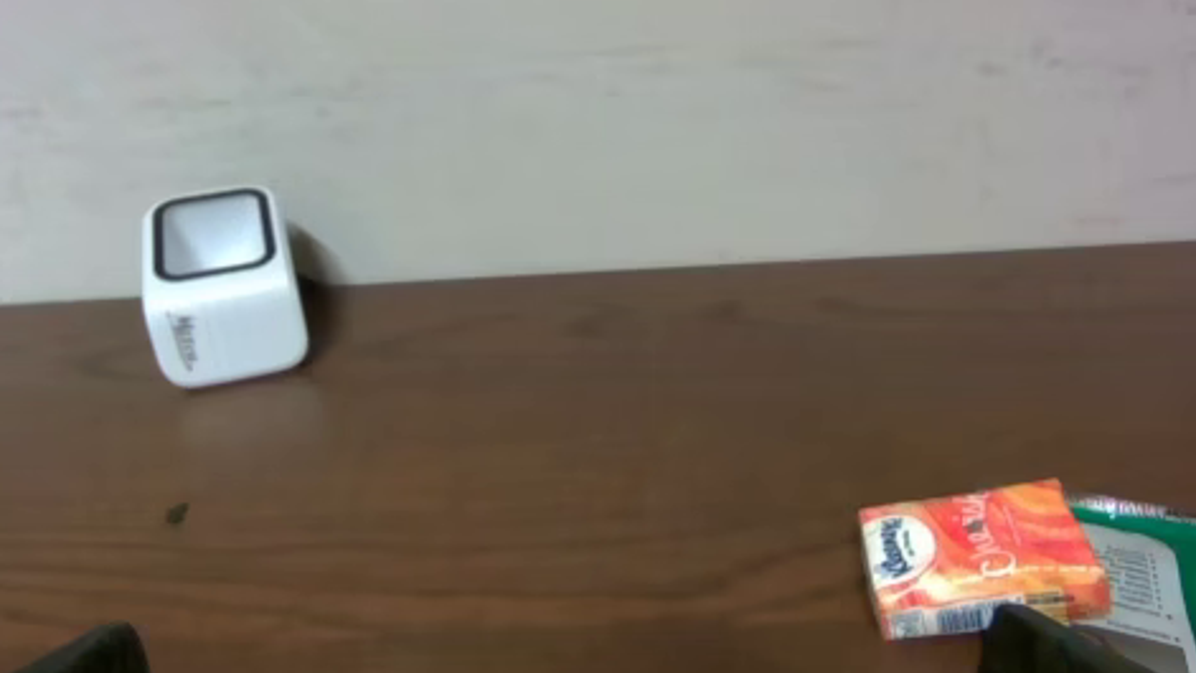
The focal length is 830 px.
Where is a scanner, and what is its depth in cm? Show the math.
Location: (222, 288)
Opposite edges: (143, 300), (299, 274)
Span in pixels = √((299 - 143)² + (300 - 274)²) = 158 px
Real span ≈ 9.0 cm
Depth = focal length · real span / span in pixels = 830 · 9.0 / 158 = 47.3 cm
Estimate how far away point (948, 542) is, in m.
0.298
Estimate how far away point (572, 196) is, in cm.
59.3
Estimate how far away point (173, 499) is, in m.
0.410
